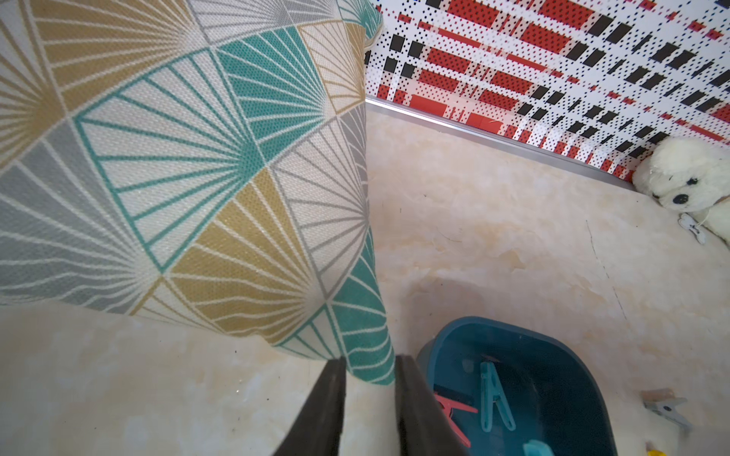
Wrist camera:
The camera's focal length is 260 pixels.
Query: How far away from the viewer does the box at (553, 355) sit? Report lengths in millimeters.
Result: From where the picture was taken, the box at (553, 355) is about 250 millimeters away.
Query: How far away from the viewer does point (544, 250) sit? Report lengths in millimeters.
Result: From where the picture was taken, point (544, 250) is about 376 millimeters away.
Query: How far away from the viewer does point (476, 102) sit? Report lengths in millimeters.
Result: From where the picture was taken, point (476, 102) is about 469 millimeters away.
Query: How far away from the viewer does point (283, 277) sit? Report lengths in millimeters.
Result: From where the picture was taken, point (283, 277) is about 138 millimeters away.
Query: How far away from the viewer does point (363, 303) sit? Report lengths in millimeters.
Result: From where the picture was taken, point (363, 303) is about 156 millimeters away.
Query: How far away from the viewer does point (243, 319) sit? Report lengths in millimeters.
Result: From where the picture was taken, point (243, 319) is about 143 millimeters away.
